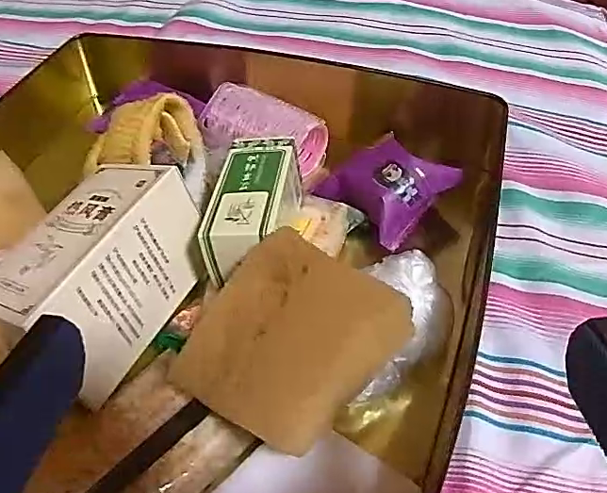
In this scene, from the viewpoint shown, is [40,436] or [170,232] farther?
[170,232]

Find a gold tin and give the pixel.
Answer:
[479,244]

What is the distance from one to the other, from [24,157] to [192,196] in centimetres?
14.7

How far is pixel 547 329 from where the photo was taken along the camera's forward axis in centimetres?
24.4

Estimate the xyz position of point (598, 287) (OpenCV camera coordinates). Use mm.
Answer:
(141, 24, 254)

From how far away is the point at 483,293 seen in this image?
20.0 cm

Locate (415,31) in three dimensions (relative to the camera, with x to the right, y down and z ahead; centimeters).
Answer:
(8.2, -15.6, 39.9)

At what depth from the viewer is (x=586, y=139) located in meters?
0.316

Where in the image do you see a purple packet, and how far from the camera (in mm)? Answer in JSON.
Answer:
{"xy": [394, 187], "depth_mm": 263}

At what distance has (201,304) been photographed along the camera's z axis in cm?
23.9

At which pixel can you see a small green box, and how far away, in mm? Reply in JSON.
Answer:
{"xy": [253, 206], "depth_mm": 232}

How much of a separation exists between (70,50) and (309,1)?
0.199 m

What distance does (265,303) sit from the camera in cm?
19.7

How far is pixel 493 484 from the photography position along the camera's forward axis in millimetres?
201

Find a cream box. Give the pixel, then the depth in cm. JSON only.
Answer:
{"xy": [102, 272], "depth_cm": 20.8}

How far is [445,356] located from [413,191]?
0.078 m

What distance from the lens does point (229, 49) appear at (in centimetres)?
31.3

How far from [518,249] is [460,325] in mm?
61

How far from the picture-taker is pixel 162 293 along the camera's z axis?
0.774ft

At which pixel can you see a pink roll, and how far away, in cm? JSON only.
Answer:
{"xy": [262, 121], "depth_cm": 29.8}

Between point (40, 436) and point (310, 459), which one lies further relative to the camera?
point (310, 459)

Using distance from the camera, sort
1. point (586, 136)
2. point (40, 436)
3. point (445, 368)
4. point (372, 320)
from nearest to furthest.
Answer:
1. point (40, 436)
2. point (372, 320)
3. point (445, 368)
4. point (586, 136)
